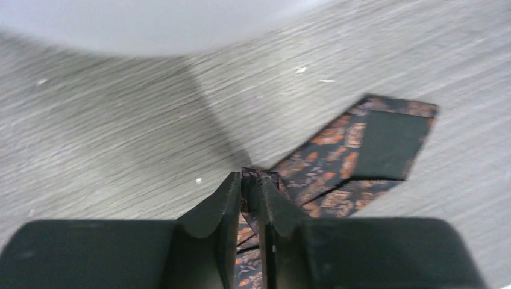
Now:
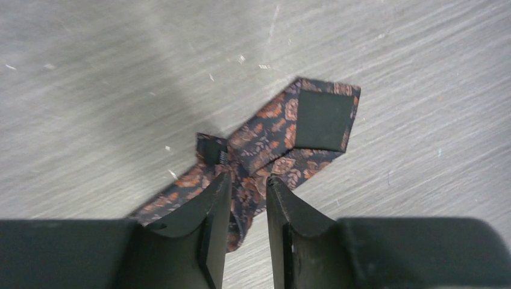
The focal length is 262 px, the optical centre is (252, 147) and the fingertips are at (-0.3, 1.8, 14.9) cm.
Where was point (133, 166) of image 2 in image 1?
[156, 201]
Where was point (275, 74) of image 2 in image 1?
[340, 90]
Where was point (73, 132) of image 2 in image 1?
[80, 165]
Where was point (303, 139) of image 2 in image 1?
[362, 169]
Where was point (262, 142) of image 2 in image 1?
[314, 173]
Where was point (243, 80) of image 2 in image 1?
[299, 99]
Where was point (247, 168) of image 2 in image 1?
[293, 201]
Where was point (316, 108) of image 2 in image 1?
[383, 132]
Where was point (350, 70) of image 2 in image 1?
[432, 85]
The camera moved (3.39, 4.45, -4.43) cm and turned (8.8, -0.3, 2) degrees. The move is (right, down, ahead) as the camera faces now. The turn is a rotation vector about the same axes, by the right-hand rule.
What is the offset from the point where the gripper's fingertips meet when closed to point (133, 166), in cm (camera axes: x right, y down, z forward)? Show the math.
In image 1: (156, 201)
Lens distortion: small
Without the rotation = (156, 201) rotated by (-8.8, 0.3, -2) degrees = (156, 248)
Disparity in y = 248 − 166 = 82 px
Pixels from centre = 248 − 147 = 101 px
Depth = (focal length × move down − pixels from centre × move ahead) / disparity = (262 × 4.45 − 101 × (-4.43)) / 82 = (1165.9 − (-447.43)) / 82 = 1613.33 / 82 = 19.7 cm
Right of the camera = (x − centre x) × depth / focal length = (133 − 252) × 19.7 / 262 = -8.9 cm
Down from the camera = (y − centre y) × depth / focal length = (166 − 147) × 19.7 / 262 = 1.4 cm
From the fingertips = (right, down, depth) − fingertips = (-8.9, 1.4, 19.7) − (-0.3, 1.8, 14.9) = (-8.6, -0.4, 4.8) cm
Is that point where the fingertips would close? no
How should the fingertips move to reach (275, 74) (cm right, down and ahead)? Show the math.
In image 1: (340, 90)
Lens distortion: small
Without the rotation = (340, 90) rotated by (-8.8, 0.3, -2) degrees = (338, 128)
Disparity in x = 338 − 275 = 63 px
Pixels from centre = 338 − 252 = 86 px
Depth = (focal length × move right − pixels from centre × move ahead) / disparity = (262 × 3.39 − 86 × (-4.43)) / 63 = (888.18 − (-380.98)) / 63 = 1269.16 / 63 = 20.1 cm
Right of the camera = (x − centre x) × depth / focal length = (275 − 252) × 20.1 / 262 = 1.8 cm
Down from the camera = (y − centre y) × depth / focal length = (74 − 147) × 20.1 / 262 = -5.6 cm
From the fingertips = (right, down, depth) − fingertips = (1.8, -5.6, 20.1) − (-0.3, 1.8, 14.9) = (2.1, -7.4, 5.2) cm
Is that point where the fingertips would close? no
